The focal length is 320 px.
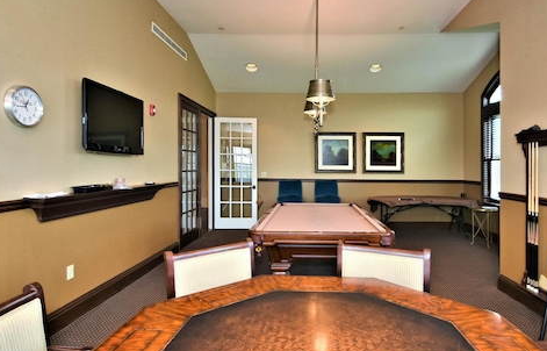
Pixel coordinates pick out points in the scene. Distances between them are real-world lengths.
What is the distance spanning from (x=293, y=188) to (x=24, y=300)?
5.38 m

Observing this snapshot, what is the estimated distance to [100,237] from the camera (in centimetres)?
319

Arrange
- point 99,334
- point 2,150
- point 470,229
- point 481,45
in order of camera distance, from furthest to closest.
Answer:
1. point 470,229
2. point 481,45
3. point 99,334
4. point 2,150

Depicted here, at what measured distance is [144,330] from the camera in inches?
45.9

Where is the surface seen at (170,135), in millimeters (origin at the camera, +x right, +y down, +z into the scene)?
(-1424, -578, 4592)

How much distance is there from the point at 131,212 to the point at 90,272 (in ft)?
2.57

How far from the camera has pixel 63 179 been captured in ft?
9.02

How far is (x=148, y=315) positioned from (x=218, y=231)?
16.6 feet

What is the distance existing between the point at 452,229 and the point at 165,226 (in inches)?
204

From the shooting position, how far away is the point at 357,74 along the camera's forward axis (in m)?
5.95

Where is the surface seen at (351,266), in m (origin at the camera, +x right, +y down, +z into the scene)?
(0.45, 0.51, 1.78)

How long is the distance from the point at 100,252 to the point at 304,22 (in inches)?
148

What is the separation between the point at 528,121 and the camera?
2.69 metres

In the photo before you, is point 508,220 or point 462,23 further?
point 462,23

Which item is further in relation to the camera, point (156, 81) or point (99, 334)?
point (156, 81)

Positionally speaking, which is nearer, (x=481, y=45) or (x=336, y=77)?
(x=481, y=45)

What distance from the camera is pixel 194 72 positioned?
5437 millimetres

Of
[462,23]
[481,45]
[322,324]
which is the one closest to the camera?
[322,324]

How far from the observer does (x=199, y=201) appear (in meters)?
5.88

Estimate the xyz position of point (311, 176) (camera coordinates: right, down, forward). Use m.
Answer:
(0.85, 0.00, 6.71)

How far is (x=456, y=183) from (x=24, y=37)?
6.99m

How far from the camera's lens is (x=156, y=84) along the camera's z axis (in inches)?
163

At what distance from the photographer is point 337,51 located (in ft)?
17.3
